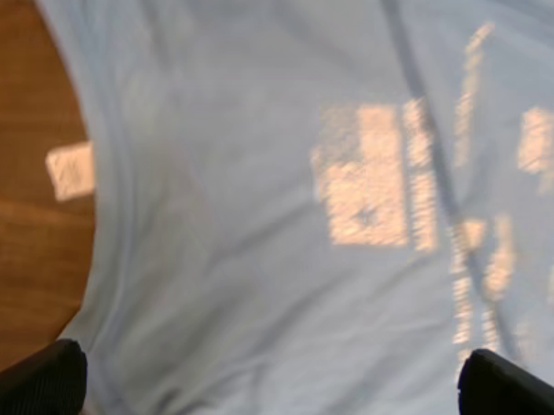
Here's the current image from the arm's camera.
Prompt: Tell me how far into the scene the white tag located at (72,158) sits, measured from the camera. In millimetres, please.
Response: ~250mm

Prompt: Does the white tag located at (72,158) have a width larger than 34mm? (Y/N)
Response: N

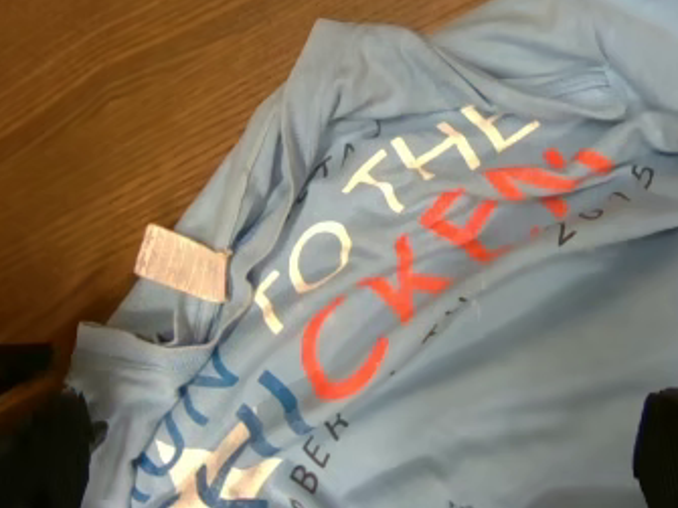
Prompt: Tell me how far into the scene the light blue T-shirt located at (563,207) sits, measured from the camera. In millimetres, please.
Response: ~299mm

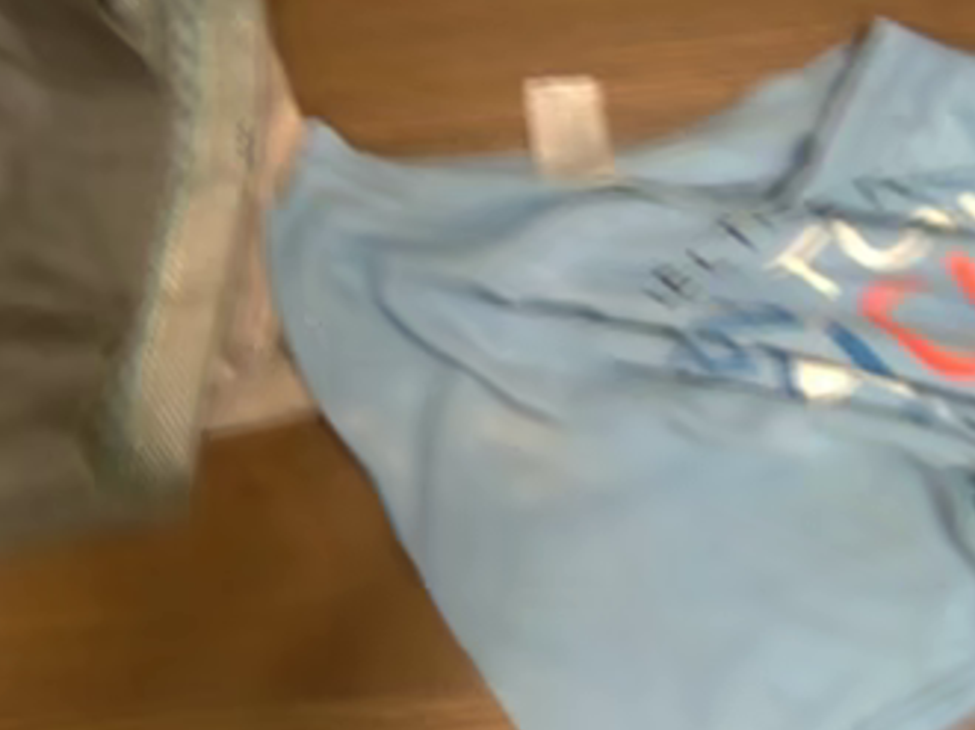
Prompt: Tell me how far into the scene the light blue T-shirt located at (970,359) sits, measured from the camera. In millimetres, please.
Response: ~375mm

